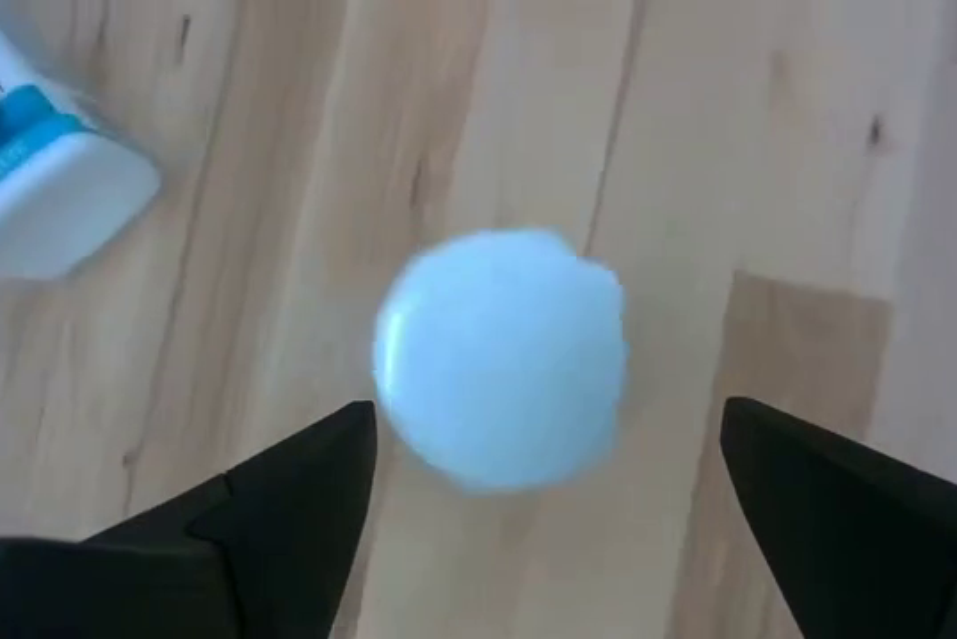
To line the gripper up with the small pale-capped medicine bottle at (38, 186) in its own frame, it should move 12 cm left and 4 cm up.
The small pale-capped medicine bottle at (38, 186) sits 14 cm from the gripper's fingertips.
